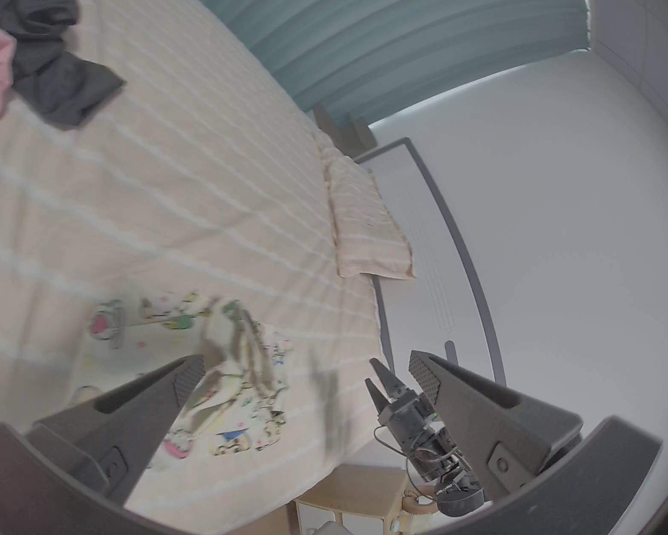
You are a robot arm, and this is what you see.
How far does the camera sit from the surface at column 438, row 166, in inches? 43.3
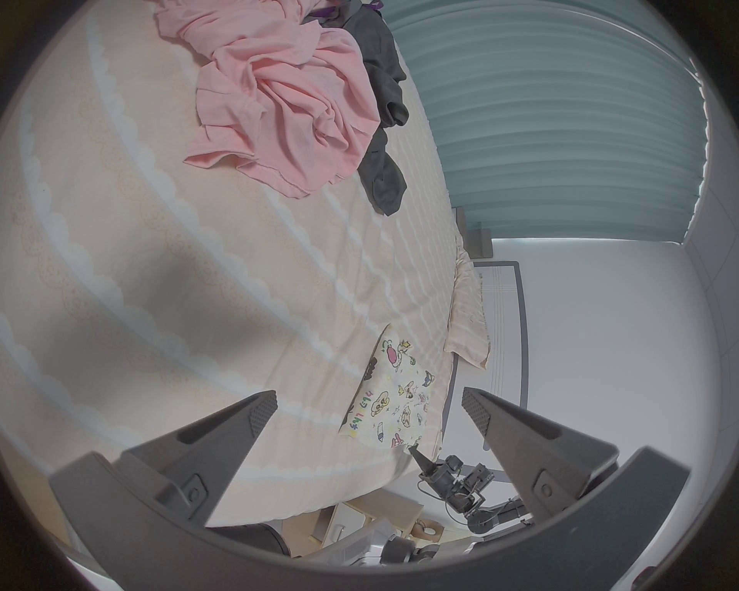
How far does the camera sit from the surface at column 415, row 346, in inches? 20.1
